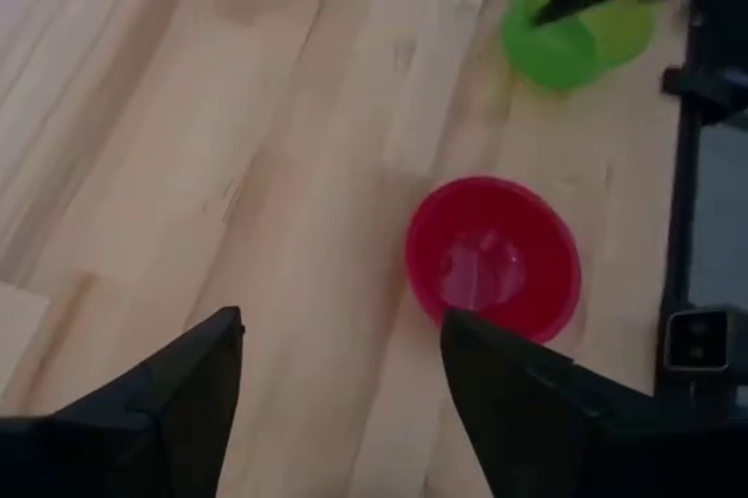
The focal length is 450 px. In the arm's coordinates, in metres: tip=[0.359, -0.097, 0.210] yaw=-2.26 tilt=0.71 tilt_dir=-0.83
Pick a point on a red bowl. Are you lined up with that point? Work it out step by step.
Red bowl: pixel (493, 267)
Where the gripper would land if it went straight down: (287, 388)
Gap right in the picture ~ 0.152 m
Gap up in the picture ~ 0.085 m
Picture right, in the arm's axes = (cos(yaw), sin(yaw)) = (cos(-2.26), sin(-2.26)) = (-0.636, -0.772)
Picture up, in the arm's axes = (-sin(yaw), cos(yaw)) = (0.772, -0.636)
Move = gap right * picture right + gap up * picture up = 0.152 * (-0.636, -0.772) + 0.085 * (0.772, -0.636) = (-0.031, -0.171) m
New position = tip + move = (0.359, -0.097) + (-0.031, -0.171) = (0.328, -0.268) m
Length of the move = sqrt((-0.031)**2 + (-0.171)**2) = 0.174 m
Lined up (within 0.02 m)? 0.174 >= 0.02, so no
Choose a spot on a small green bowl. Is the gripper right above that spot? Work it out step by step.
Small green bowl: pixel (568, 50)
Where the gripper would land if it went straight down: (287, 388)
Gap right in the picture ~ 0.230 m
Gap up in the picture ~ 0.270 m
Picture right, in the arm's axes = (cos(yaw), sin(yaw)) = (cos(-2.26), sin(-2.26)) = (-0.636, -0.772)
Picture up, in the arm's axes = (-sin(yaw), cos(yaw)) = (0.772, -0.636)
Move = gap right * picture right + gap up * picture up = 0.230 * (-0.636, -0.772) + 0.270 * (0.772, -0.636) = (0.062, -0.349) m
New position = tip + move = (0.359, -0.097) + (0.062, -0.349) = (0.421, -0.446) m
Length of the move = sqrt(0.062**2 + (-0.349)**2) = 0.354 m
Lined up (within 0.02 m)? 0.354 >= 0.02, so no
